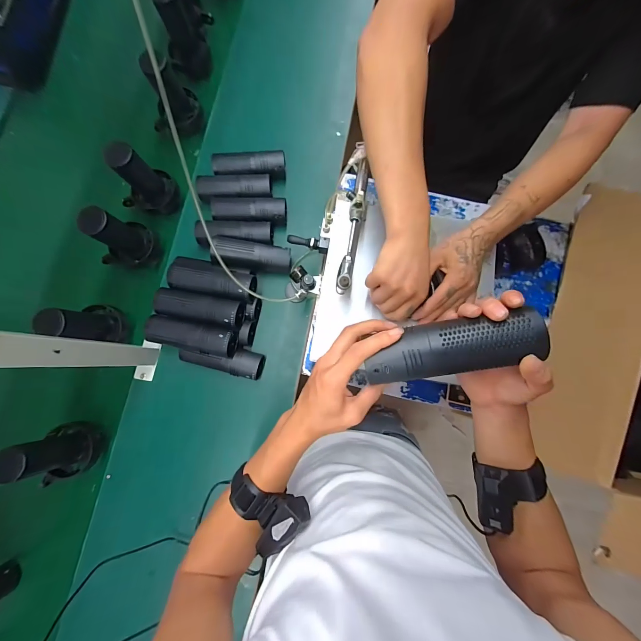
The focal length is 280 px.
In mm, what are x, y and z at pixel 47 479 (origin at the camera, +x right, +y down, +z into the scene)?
(-524, 305, 542)

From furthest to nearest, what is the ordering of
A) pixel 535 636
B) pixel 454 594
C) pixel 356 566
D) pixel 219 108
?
pixel 219 108, pixel 356 566, pixel 454 594, pixel 535 636

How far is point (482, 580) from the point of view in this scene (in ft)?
0.718

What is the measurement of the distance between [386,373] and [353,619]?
7.03 inches

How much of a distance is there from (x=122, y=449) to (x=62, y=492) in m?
0.186

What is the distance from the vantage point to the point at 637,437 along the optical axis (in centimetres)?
83.2

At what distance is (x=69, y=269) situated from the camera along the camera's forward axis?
681 millimetres

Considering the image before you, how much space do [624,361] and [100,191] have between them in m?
1.190

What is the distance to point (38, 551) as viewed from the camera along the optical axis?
0.606 m

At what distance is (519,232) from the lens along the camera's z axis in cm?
65.6

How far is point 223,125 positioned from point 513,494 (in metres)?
0.929

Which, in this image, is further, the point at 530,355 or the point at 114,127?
the point at 114,127

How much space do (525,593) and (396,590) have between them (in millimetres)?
196

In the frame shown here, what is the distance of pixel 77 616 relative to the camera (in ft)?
1.930

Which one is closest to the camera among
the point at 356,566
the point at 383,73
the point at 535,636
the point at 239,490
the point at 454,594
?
the point at 535,636

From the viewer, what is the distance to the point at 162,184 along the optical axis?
0.604 m

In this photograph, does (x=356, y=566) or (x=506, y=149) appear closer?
(x=356, y=566)

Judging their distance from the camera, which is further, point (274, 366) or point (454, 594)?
point (274, 366)

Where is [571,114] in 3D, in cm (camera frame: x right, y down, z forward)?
(43.2, -35.5, 48.7)

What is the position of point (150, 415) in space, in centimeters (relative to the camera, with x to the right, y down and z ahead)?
(-36.5, 20.5, 60.8)

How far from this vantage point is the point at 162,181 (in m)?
0.613

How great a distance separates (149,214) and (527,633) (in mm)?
841

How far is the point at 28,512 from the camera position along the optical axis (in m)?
0.600
